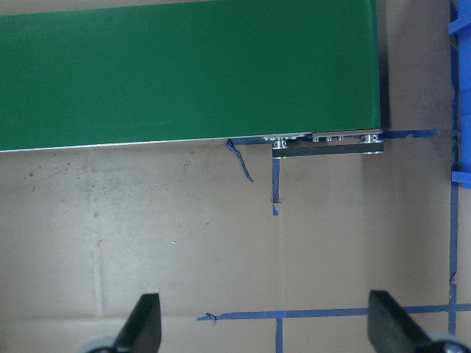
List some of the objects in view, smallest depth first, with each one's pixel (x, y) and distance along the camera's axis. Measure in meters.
- black metal bar: [376, 147], 0.382 m
- green board: [221, 68], 0.383 m

